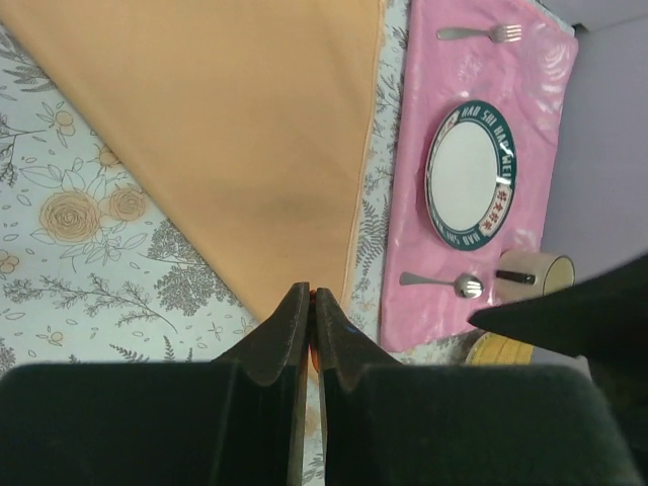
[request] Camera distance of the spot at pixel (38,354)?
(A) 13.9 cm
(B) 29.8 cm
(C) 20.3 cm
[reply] (B) 29.8 cm
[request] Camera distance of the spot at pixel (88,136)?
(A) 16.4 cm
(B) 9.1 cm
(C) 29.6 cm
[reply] (C) 29.6 cm
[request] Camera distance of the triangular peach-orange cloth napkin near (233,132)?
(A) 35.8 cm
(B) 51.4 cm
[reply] (A) 35.8 cm
